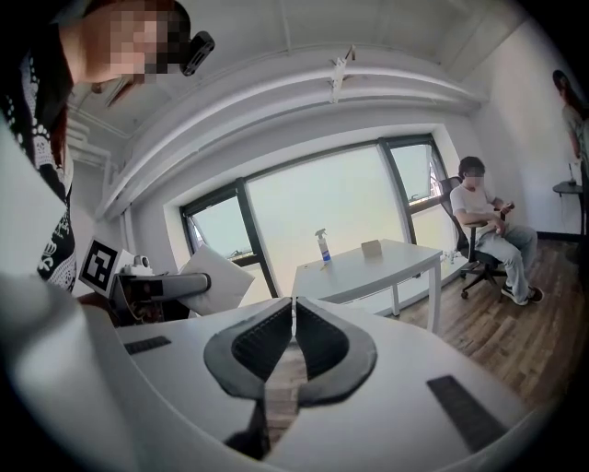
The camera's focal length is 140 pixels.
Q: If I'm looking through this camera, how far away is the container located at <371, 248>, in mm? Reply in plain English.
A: The container located at <371, 248> has a depth from the camera of 817 millimeters.
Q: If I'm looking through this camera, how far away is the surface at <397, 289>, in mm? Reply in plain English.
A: The surface at <397, 289> has a depth from the camera of 1038 millimeters.
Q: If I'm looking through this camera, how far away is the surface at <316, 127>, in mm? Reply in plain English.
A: The surface at <316, 127> has a depth from the camera of 1071 millimeters.
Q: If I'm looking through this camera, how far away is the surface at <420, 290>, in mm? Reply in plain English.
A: The surface at <420, 290> has a depth from the camera of 1102 millimeters.
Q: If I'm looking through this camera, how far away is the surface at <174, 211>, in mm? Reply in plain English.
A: The surface at <174, 211> has a depth from the camera of 1382 millimeters.
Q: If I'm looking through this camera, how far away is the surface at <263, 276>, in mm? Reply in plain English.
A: The surface at <263, 276> has a depth from the camera of 1441 millimeters.
